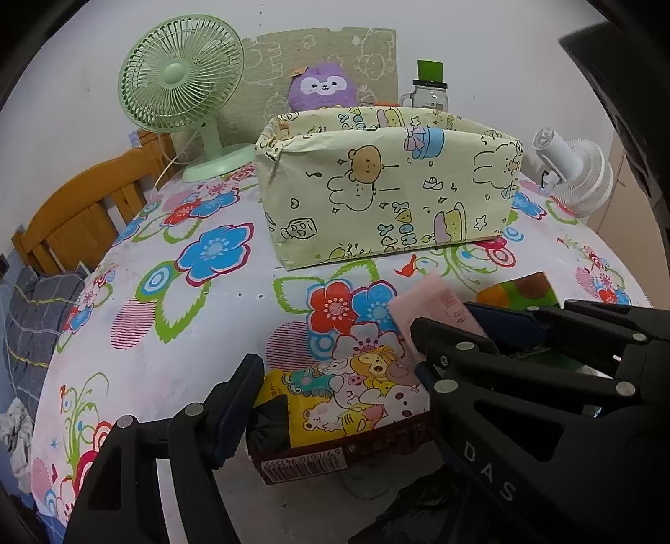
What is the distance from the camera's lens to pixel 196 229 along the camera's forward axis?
0.868ft

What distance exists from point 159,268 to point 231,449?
22.6cm

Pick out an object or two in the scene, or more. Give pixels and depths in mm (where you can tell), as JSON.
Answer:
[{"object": "white fan", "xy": [574, 171]}, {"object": "green desk fan", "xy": [184, 87]}, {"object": "yellow cartoon tissue pack", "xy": [347, 401], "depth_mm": 94}, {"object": "pale yellow cartoon-print box", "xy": [389, 196], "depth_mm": 157}, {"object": "glass jar", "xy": [429, 92]}, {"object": "purple plush toy", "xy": [322, 87], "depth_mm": 383}]

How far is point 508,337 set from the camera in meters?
0.106

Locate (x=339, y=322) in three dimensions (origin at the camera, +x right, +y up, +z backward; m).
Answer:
(0.001, -0.019, -0.161)

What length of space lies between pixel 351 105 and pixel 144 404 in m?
0.544

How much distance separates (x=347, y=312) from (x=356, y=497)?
0.365ft

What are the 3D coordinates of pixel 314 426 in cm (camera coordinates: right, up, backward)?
(-0.8, -4.9, -8.5)

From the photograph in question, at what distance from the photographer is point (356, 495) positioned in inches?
3.60

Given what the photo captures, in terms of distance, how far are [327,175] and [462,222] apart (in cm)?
11.5

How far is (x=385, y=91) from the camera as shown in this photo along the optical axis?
0.470 meters

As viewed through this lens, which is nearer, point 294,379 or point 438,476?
point 438,476

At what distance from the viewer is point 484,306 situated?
122 millimetres

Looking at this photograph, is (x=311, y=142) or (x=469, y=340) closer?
(x=469, y=340)

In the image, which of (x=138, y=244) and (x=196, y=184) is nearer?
(x=138, y=244)

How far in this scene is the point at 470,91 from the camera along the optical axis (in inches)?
18.18

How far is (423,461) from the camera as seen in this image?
99 mm

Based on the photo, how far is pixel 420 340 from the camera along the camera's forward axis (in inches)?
4.75
